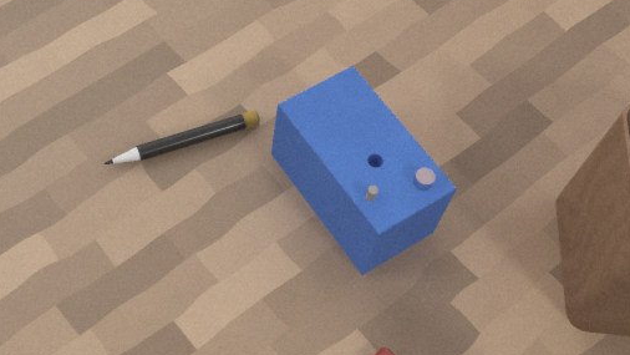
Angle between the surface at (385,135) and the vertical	90°
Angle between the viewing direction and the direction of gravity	31°
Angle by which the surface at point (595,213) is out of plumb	0°
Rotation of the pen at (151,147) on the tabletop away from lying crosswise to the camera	24°
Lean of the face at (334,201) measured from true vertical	0°
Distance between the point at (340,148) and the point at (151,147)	4 in
